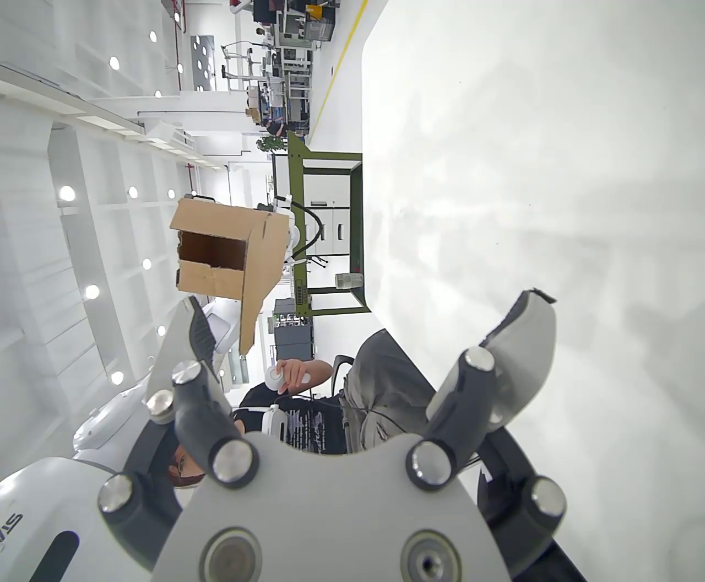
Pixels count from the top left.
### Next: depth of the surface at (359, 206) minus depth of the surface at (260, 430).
57.1 cm

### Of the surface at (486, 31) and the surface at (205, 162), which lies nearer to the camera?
the surface at (486, 31)

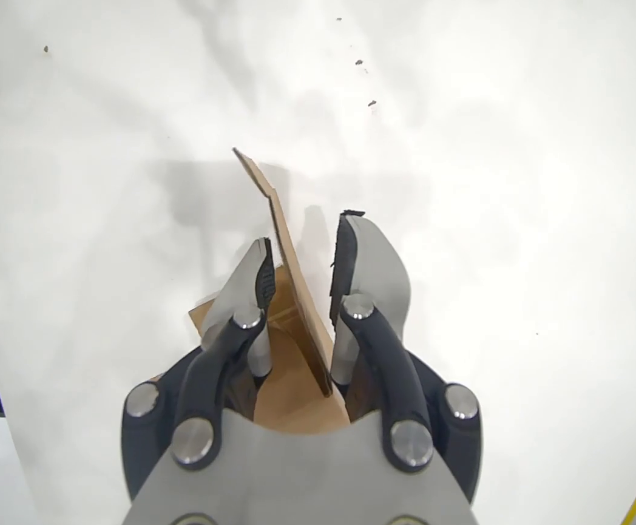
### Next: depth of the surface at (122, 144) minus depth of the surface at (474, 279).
-4.1 cm

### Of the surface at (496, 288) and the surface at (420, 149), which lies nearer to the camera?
the surface at (420, 149)

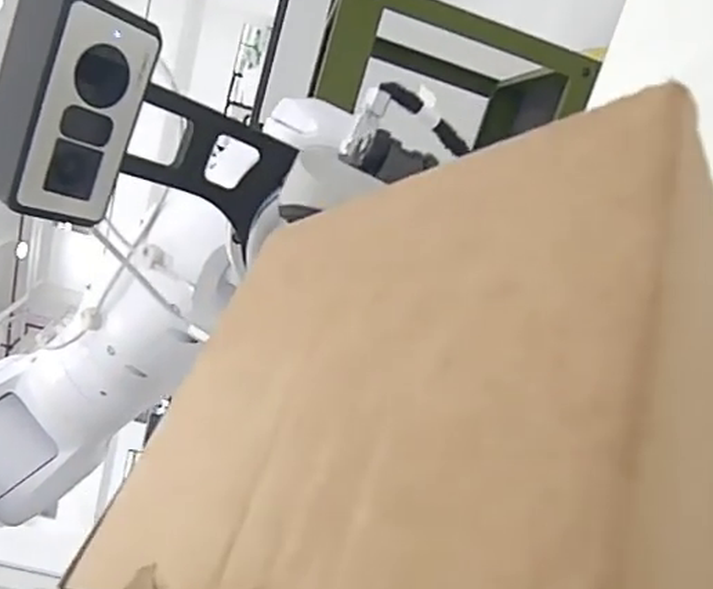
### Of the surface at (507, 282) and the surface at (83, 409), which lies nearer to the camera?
the surface at (507, 282)

